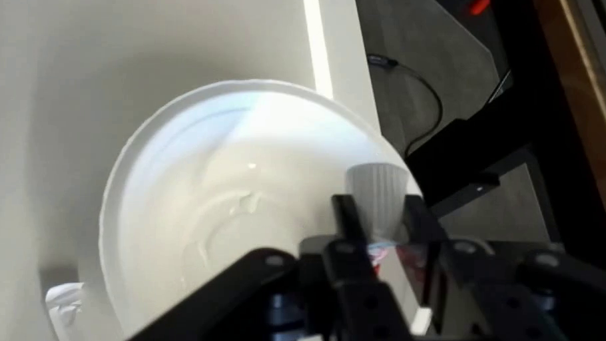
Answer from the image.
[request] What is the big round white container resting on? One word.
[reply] Table
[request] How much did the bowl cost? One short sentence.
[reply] Can't tell its price from the photo.
[request] Less than 50 millimeters between the lens and the spot at (591, 273)? (yes/no)
[reply] no
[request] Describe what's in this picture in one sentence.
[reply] A dark gripper holds a tube-shaped item with a ribbed white cap over a large white bowl on a pale tabletop, with a dark floor and a black cable off to the side.
